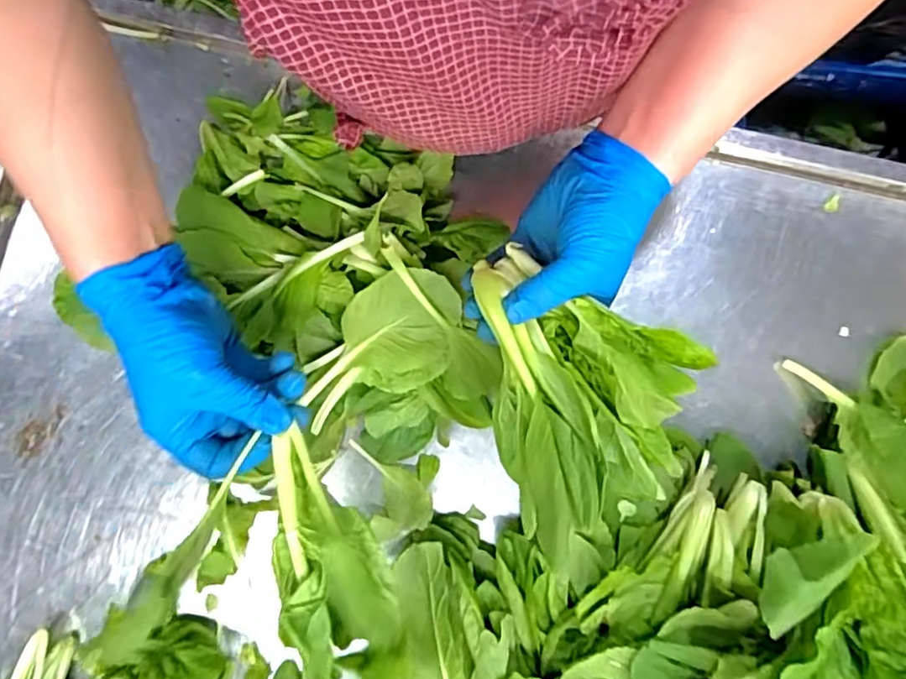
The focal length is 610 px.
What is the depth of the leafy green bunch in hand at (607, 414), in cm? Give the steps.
Edge pixels: (511, 244), (576, 585)
Actual size ≈ 21.0 cm
Apparent size = √((576 - 511)² + (585 - 244)²) = 347 px
Distance from the camera = focal length × actual size / apparent size = 610 × 21.0 / 347 = 36.9 cm
